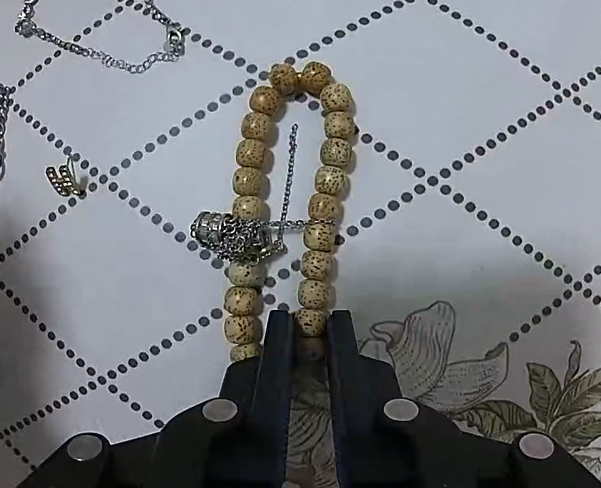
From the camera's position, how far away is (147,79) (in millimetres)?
135

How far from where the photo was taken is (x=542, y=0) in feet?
0.421

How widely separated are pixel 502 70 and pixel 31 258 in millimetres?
176

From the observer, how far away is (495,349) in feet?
0.417

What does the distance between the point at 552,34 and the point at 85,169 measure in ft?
0.569

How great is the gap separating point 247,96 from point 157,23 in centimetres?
4.6

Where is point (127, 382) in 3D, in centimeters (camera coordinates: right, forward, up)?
(-5.7, 13.3, -4.6)

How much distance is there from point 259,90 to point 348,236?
0.052 meters

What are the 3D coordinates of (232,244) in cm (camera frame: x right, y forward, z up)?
(-2.0, 13.0, 0.0)

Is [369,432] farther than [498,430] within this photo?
No

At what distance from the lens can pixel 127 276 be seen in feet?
0.438

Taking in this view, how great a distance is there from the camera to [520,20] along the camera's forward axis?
5.07 inches

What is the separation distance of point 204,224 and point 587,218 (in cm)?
12.6

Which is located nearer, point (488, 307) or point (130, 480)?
point (130, 480)

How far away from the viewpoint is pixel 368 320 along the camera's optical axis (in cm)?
12.9

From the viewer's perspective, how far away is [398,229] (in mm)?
130

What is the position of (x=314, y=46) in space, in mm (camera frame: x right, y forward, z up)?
(4, 132, 64)

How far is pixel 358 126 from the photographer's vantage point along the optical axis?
0.131m

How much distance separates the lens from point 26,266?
0.136 m

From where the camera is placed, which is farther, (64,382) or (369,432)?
(64,382)

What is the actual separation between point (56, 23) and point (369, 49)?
12.2 centimetres
